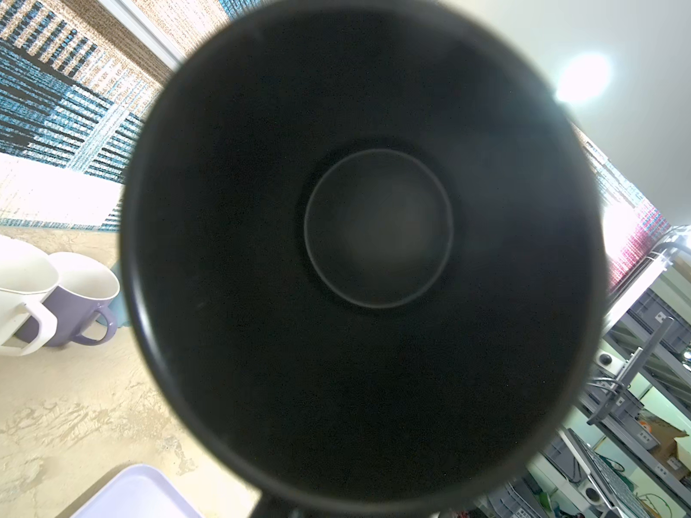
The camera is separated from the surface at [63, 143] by 48.8 cm.
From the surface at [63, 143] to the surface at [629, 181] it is 121.5 cm.
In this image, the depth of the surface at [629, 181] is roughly 72.0 cm.
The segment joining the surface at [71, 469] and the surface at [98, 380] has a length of 11.5 cm.
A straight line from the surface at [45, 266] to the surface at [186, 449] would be 28.6 cm long.
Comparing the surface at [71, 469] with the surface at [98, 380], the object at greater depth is the surface at [98, 380].
